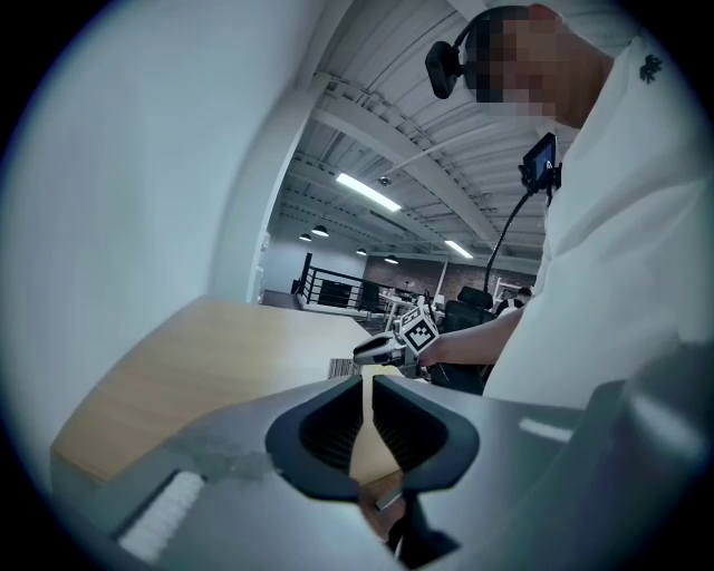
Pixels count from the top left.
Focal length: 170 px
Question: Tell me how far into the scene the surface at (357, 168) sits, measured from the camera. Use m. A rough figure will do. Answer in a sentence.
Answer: Looking through the camera, the surface at (357, 168) is about 2.6 metres away.

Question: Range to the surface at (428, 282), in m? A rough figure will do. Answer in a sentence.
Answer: From the look of it, the surface at (428, 282) is 4.3 metres from the camera.

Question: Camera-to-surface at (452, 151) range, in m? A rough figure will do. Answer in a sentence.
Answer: The distance from the camera to the surface at (452, 151) is 1.7 metres.

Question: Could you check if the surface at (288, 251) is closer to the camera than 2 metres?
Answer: No

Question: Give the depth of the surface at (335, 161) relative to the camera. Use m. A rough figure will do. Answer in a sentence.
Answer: The distance between the camera and the surface at (335, 161) comes out to 2.6 metres.

